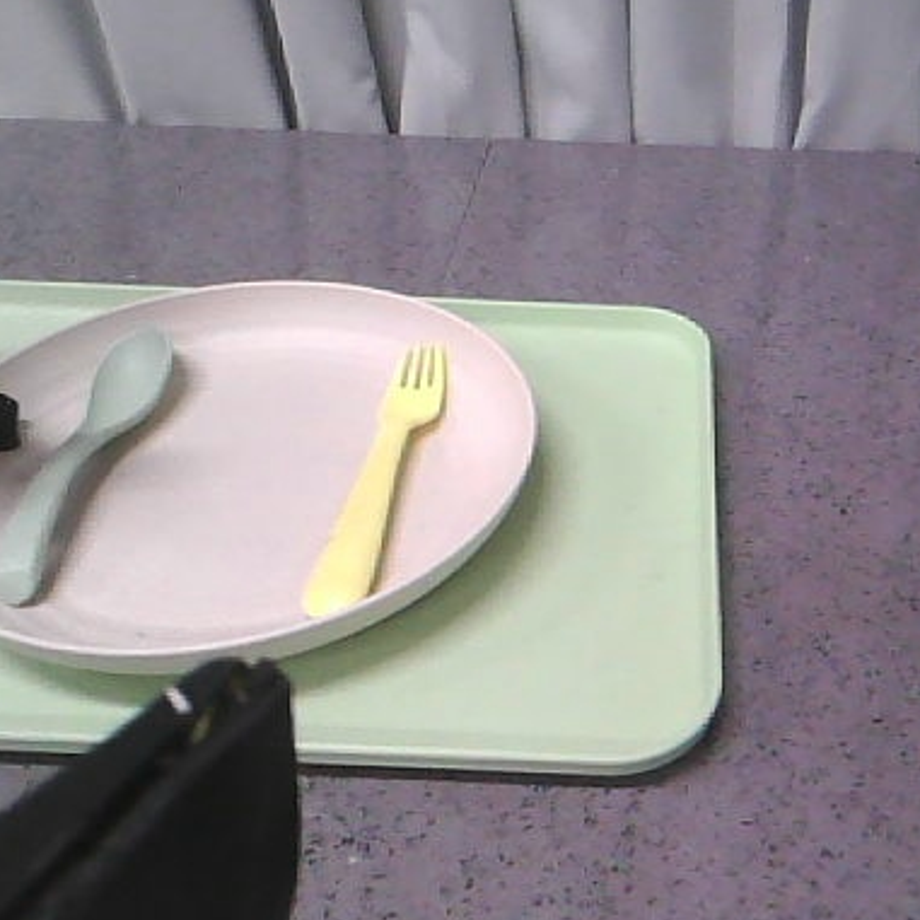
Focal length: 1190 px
* **TCP to the plate at (199, 534) along tool axis:** 29.4 cm
* **range to the fork at (344, 571) from gripper tips:** 32.3 cm
* **measured depth of the grey-green spoon at (131, 382):** 49.7 cm
